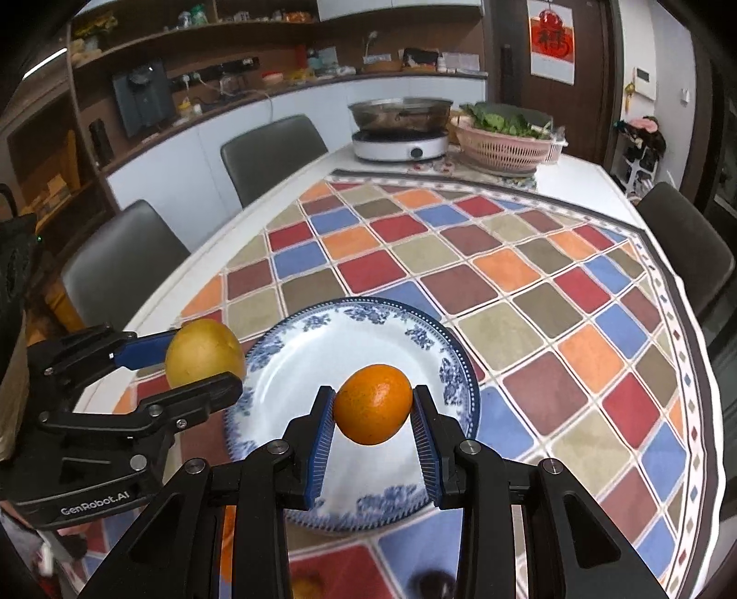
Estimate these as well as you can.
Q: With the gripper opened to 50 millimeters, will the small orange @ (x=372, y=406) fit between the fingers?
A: yes
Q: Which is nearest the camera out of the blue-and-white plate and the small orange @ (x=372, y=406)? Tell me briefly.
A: Closer: the small orange
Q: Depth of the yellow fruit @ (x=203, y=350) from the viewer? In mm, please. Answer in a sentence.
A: The yellow fruit @ (x=203, y=350) sits about 125 millimeters away.
